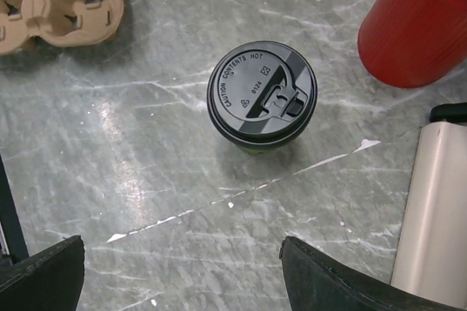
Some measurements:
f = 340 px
Input: distance from camera to the black lid at pixel (x=263, y=90)? Give it in metres. A rough figure will do.
Output: 0.27
Input: If I wanted my jaws lined up with the black lid at pixel (x=263, y=90), how far would I slide sideways? Give it in metres. A rough figure will do.
Output: right: 0.06
Input: Please say if the red cup at pixel (x=411, y=34) is on the left or right of the tool.
Output: right
Input: Still short of the red cup at pixel (x=411, y=34) after the jaws advance 0.089 meters straight ahead?
Output: Yes
